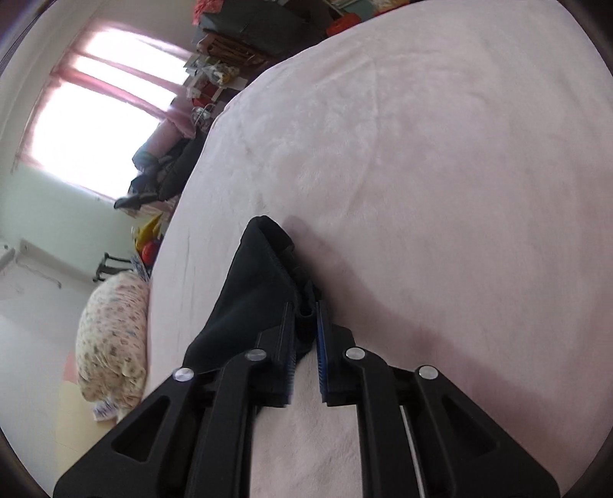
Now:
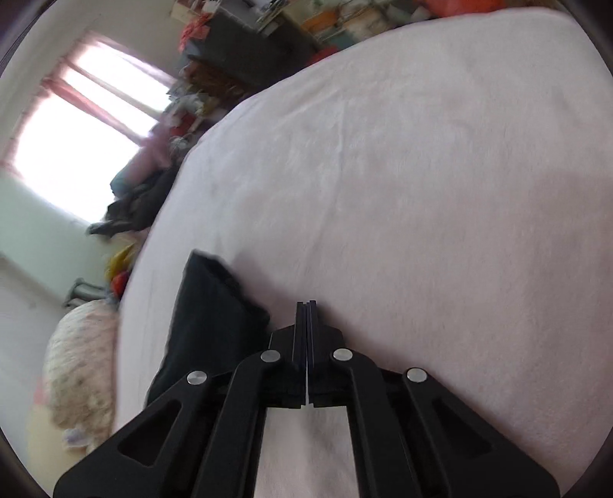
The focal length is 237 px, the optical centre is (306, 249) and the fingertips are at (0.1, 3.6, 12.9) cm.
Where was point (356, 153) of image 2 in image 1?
[390, 117]
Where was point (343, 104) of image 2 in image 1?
[375, 73]
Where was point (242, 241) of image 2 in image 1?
[284, 197]
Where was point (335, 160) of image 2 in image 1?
[371, 122]
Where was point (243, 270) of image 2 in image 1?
[291, 222]
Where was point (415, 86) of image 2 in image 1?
[440, 60]
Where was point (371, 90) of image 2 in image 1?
[399, 62]
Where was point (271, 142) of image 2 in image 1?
[306, 107]
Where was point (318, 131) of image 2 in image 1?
[352, 97]
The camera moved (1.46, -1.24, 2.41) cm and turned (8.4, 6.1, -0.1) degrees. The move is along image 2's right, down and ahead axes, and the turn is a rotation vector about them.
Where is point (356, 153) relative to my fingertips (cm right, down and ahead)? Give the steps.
Same point in image 1: (390, 117)
Lens distortion: too large to triangulate
Estimated depth: about 16.8 cm
Right of the camera: about 3.8 cm
Down from the camera: about -7.3 cm
Offset = (right, down, depth) - fingertips = (3.8, -7.3, 16.8) - (0.1, 3.6, 12.9) = (3.7, -10.9, 3.9) cm
Would closing now pinch that exact spot? no
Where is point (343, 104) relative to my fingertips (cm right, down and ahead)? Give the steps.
Same point in image 1: (375, 73)
Lens distortion: too large to triangulate
Estimated depth: about 21.5 cm
Right of the camera: about 4.0 cm
Down from the camera: about -15.4 cm
Offset = (right, down, depth) - fingertips = (4.0, -15.4, 21.5) - (0.1, 3.6, 12.9) = (3.9, -19.0, 8.6) cm
Would closing now pinch that exact spot? no
